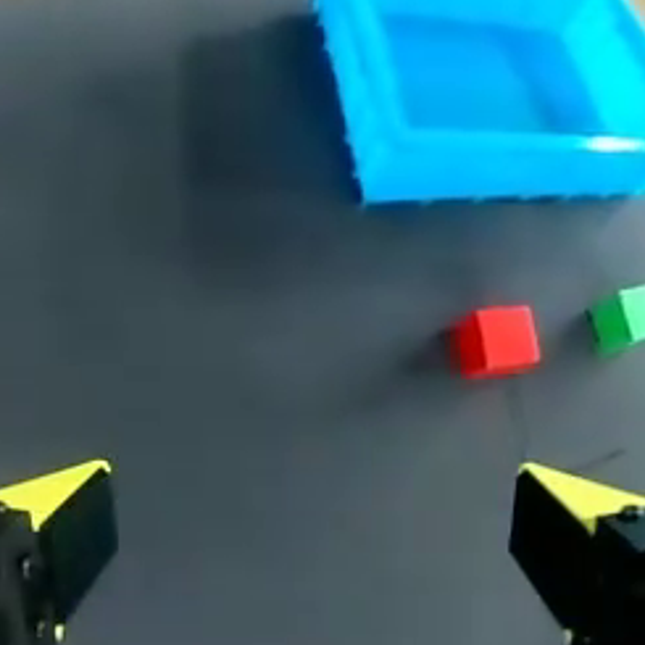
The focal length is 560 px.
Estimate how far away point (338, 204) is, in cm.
29.8
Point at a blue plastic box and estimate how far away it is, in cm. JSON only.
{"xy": [501, 72], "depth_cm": 35.7}
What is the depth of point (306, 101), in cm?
32.1
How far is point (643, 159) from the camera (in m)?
0.287
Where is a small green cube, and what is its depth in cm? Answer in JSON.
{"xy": [630, 317], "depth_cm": 27.4}
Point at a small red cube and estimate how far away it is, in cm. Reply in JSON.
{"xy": [493, 343], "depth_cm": 25.7}
